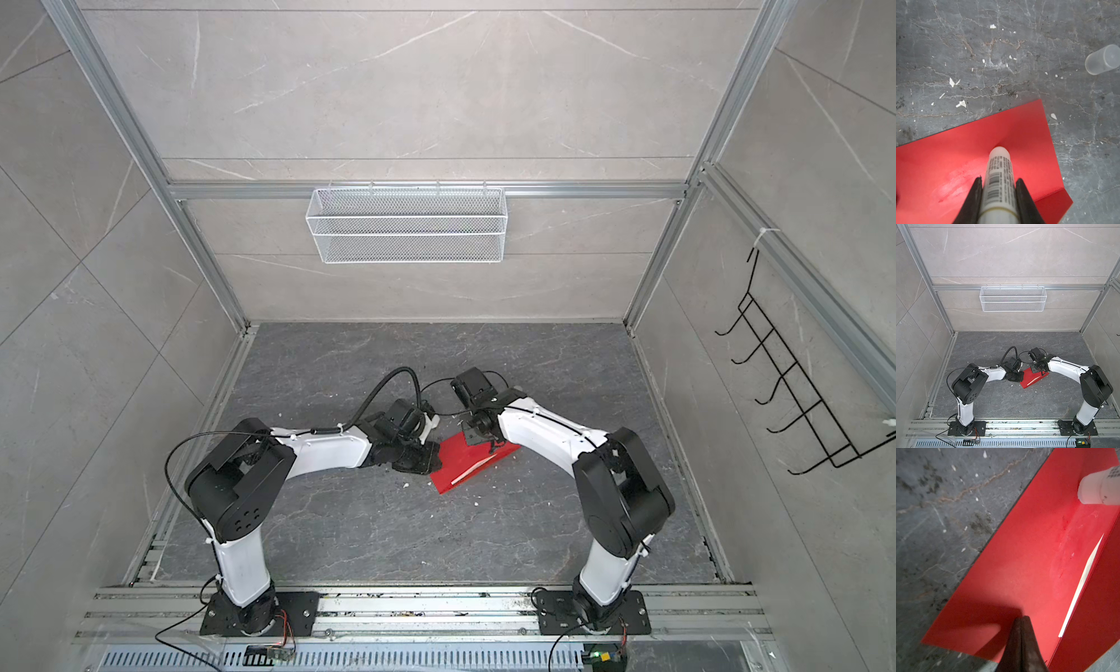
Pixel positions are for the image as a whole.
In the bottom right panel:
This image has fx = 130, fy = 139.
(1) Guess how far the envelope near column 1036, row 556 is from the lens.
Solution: Depth: 3.8 inches.
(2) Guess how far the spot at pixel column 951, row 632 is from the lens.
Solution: Depth: 3.2 inches.
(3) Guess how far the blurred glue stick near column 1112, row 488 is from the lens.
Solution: Depth: 3.0 inches.
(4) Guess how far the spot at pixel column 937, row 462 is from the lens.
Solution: Depth: 2.6 inches.
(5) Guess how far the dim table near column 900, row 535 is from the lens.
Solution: Depth: 2.6 inches.
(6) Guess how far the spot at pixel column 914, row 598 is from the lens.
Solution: Depth: 2.8 inches.
